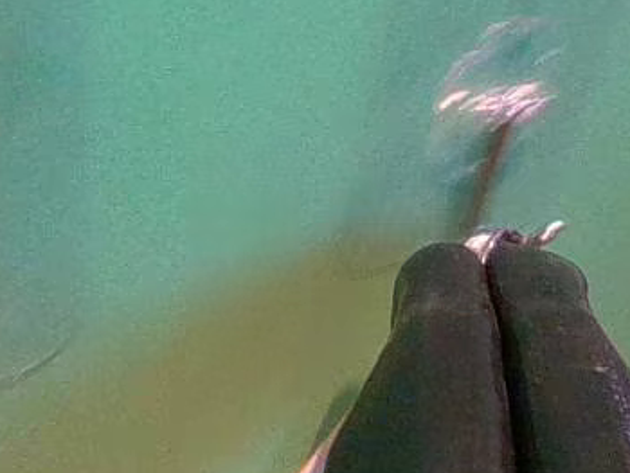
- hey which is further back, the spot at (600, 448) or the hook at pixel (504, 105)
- the hook at pixel (504, 105)
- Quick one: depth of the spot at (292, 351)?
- 5.2 in
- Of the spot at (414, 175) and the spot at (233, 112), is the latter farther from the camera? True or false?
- false
